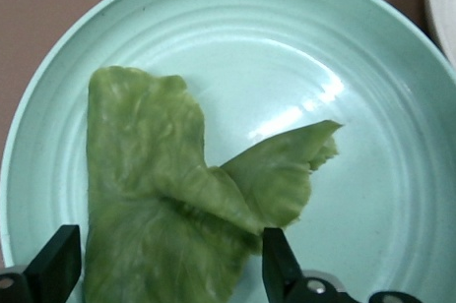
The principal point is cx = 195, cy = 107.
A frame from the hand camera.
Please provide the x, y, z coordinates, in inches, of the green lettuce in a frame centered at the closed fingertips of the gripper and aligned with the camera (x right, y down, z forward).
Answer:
(0.1, -0.6, -0.4)
